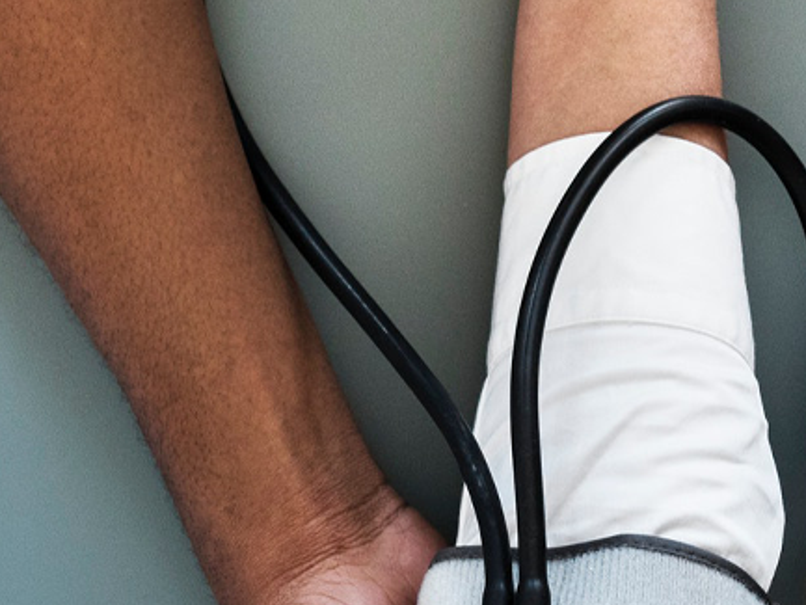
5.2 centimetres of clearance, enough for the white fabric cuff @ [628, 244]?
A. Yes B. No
B
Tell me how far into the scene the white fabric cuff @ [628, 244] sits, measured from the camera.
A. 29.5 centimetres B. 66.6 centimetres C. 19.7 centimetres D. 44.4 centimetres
B
